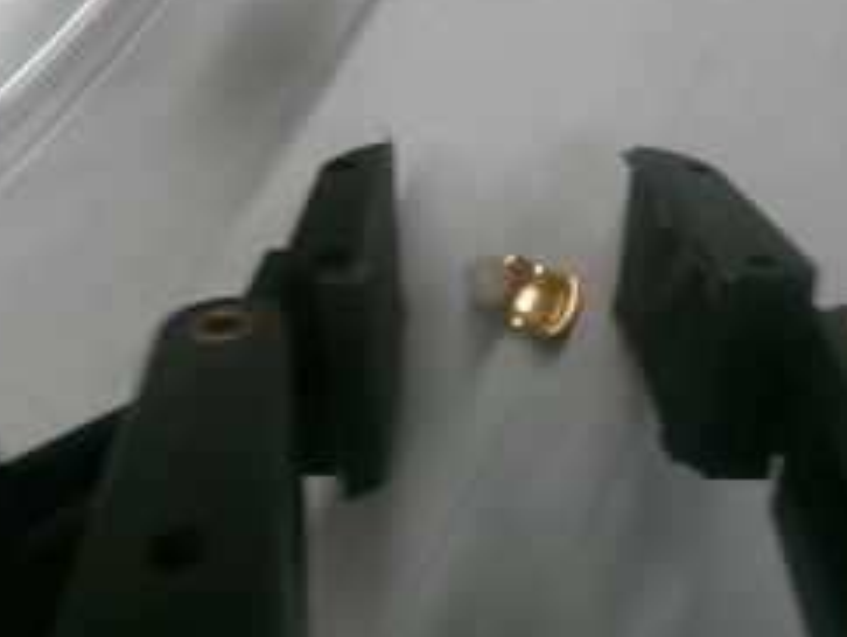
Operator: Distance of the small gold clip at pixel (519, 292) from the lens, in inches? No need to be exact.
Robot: I'd estimate 4 inches.
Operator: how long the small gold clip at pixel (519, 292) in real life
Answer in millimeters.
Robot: It measures roughly 16 millimeters.
